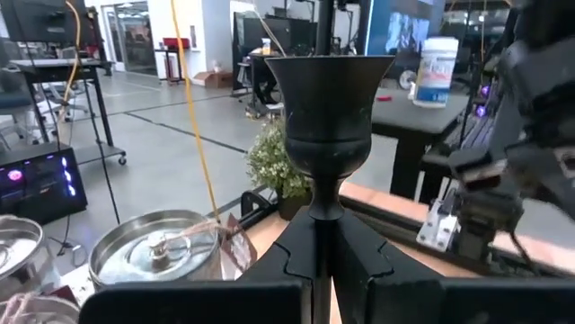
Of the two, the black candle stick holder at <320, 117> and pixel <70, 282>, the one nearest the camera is the black candle stick holder at <320, 117>.
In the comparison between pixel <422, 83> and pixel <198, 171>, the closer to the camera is pixel <422, 83>.
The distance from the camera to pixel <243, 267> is 209 mm.
